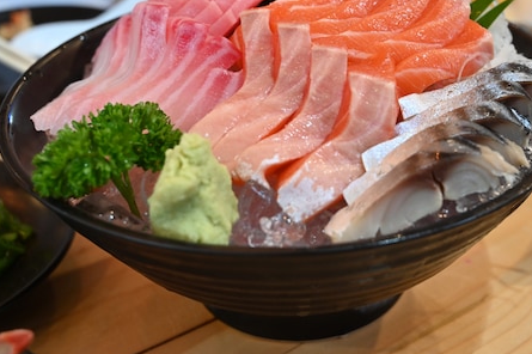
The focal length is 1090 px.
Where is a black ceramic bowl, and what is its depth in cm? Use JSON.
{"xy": [269, 273], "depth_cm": 39.7}
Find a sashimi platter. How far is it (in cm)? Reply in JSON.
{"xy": [294, 122], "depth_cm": 45.2}
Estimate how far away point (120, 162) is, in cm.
41.6
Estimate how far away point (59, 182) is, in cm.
41.0
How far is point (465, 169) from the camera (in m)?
0.42
